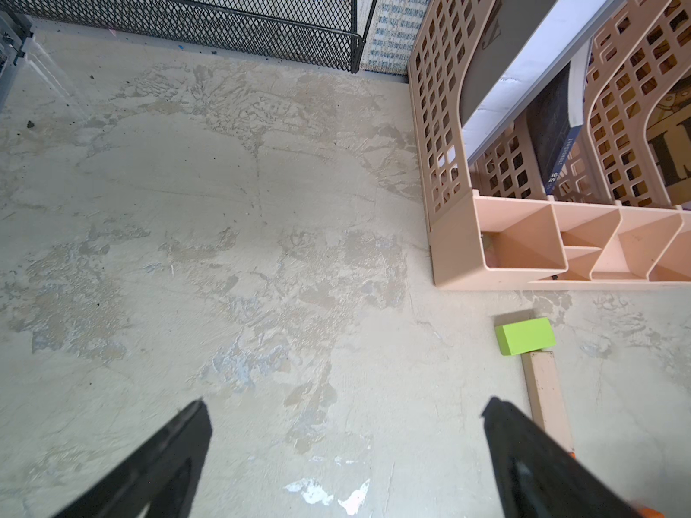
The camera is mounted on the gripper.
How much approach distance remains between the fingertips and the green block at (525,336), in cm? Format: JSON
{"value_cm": 17.9}
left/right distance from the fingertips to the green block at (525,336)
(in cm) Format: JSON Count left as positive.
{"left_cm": -18.3}
